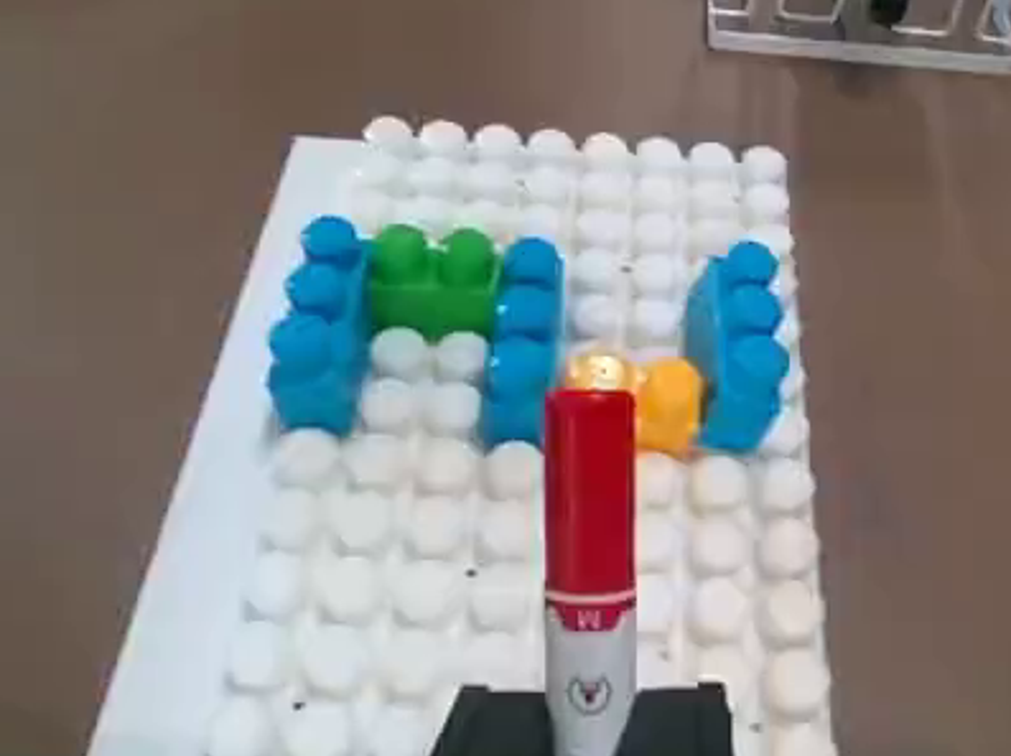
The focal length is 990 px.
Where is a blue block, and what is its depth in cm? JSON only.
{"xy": [734, 316], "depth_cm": 45.7}
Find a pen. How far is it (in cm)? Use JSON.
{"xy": [586, 428], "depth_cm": 12.8}
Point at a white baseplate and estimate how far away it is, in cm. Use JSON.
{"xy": [378, 584], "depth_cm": 41.7}
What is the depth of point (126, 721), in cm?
39.6
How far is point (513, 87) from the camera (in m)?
0.655
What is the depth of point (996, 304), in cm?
58.9
